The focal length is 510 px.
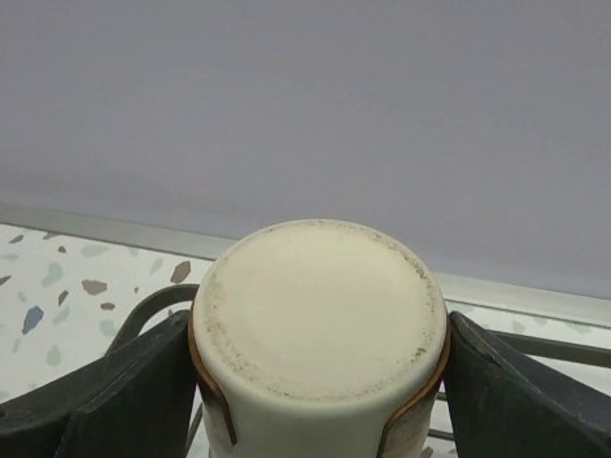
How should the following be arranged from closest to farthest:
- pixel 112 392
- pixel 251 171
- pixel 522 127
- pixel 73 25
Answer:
pixel 112 392 → pixel 522 127 → pixel 73 25 → pixel 251 171

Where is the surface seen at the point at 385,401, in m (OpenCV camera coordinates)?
(0.017, 0.036, 0.103)

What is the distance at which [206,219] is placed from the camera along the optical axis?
0.398 metres

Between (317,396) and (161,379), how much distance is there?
0.118 ft

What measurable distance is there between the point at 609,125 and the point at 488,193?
2.94 inches

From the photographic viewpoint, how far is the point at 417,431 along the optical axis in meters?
0.118

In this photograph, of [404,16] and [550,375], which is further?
[404,16]

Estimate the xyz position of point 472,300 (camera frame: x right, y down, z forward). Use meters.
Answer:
(0.108, 0.046, 0.324)

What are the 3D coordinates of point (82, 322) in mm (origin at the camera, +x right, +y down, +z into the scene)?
(-148, 62, 339)

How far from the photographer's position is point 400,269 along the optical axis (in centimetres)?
12.8

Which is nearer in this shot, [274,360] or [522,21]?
[274,360]

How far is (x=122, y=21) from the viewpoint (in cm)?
29.0

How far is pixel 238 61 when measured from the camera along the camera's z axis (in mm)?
287

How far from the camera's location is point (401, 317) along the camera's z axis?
0.117m

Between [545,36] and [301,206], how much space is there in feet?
0.608

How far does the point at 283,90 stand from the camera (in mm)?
293

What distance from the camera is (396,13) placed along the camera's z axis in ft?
0.794

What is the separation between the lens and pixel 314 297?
0.119 meters

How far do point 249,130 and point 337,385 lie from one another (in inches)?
9.50

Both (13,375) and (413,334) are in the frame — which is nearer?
(413,334)

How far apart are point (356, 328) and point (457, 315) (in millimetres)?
40

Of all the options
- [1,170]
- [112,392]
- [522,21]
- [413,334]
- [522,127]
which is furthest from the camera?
[1,170]

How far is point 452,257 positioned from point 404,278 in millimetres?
235
